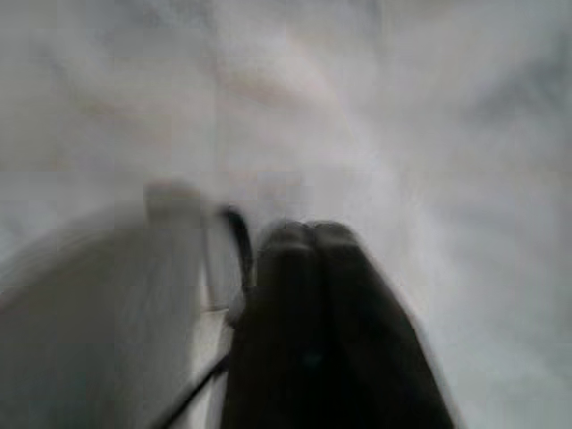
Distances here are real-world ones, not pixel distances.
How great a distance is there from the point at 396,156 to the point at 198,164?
34.1 centimetres

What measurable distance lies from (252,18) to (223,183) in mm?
287

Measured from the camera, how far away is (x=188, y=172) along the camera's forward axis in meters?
0.625

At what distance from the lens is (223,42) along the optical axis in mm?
618

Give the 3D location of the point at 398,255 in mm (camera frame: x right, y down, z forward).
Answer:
(198, 78, 627)

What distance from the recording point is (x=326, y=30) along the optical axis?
2.025 ft

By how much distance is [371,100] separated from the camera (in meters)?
0.621

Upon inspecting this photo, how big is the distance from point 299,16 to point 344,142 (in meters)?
0.228

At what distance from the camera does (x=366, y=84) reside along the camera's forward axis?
620 millimetres

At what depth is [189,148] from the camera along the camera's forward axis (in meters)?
0.624

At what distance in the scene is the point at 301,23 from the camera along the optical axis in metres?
0.617

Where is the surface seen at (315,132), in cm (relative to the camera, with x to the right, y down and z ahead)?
(5.5, -13.3, 62.2)

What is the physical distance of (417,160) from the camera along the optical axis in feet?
2.049

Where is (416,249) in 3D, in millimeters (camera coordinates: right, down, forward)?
(232, 69, 629)

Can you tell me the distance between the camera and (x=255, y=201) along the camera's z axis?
2.046 ft

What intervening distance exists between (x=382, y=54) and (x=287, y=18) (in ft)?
0.574

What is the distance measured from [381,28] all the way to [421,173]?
0.260 m

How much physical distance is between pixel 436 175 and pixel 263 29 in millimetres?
390
